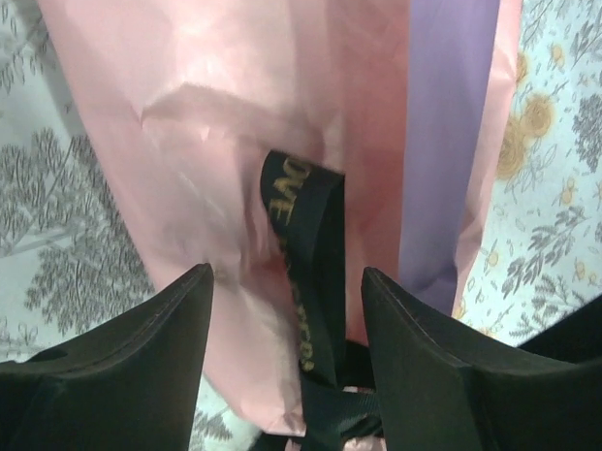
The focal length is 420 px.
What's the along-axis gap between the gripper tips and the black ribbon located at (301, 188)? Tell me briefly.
About 0.020 m, forward only.
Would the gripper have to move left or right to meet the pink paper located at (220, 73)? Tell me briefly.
The answer is left.
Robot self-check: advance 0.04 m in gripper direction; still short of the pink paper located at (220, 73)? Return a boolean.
True
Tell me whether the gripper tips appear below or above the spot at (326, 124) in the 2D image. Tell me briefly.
The gripper tips appear below the spot at (326, 124) in the 2D image.
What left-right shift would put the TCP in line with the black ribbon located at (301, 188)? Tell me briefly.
Roughly 0.004 m right.
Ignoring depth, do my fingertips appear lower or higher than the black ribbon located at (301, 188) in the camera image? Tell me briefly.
In the camera image, the fingertips appear lower than the black ribbon located at (301, 188).
